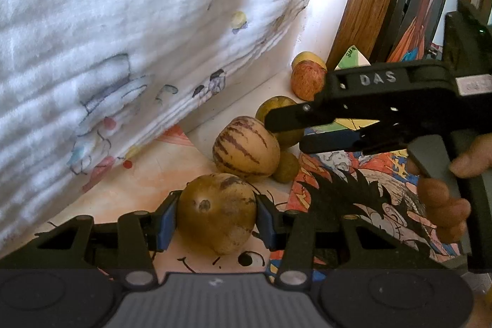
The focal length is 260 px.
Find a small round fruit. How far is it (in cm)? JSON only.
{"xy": [286, 167], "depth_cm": 21.3}
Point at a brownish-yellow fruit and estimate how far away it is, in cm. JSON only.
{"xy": [217, 213], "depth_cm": 12.3}
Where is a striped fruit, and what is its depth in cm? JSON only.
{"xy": [246, 147], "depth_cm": 18.6}
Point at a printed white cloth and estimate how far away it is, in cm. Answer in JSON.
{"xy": [73, 16], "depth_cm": 6.3}
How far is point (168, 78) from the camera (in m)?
0.14
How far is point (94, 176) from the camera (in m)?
0.12
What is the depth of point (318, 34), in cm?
43.8
